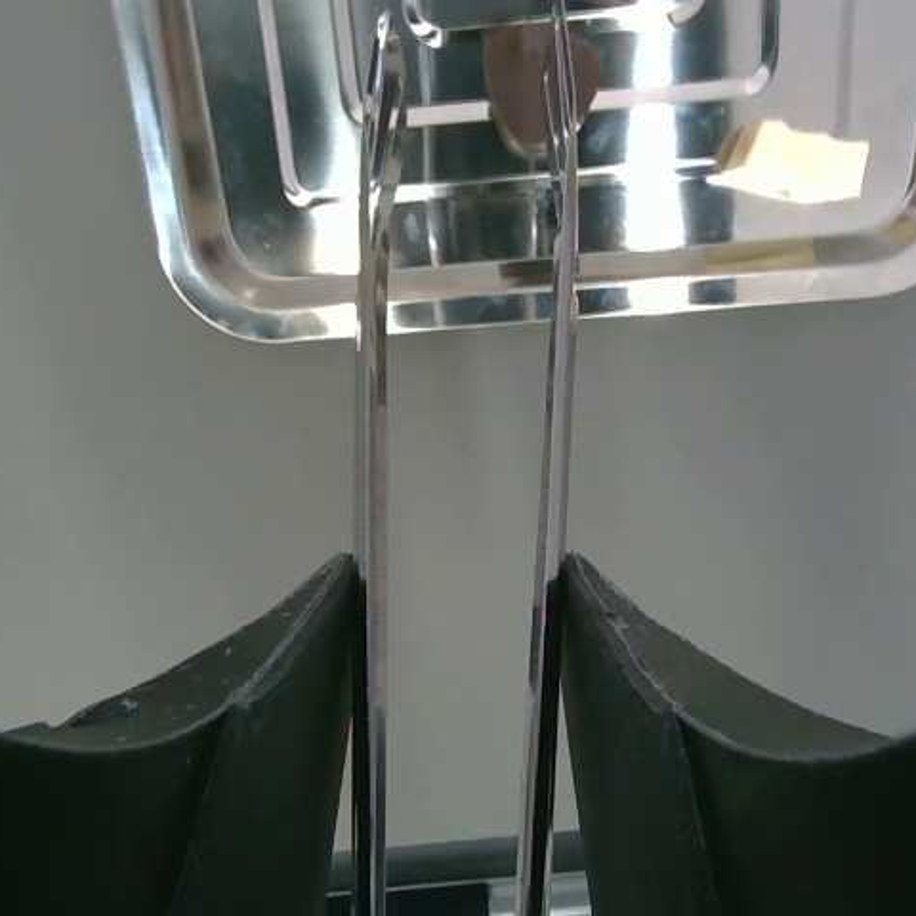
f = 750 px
finger-to-shiny steel tray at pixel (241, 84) gap: 17.4 cm.
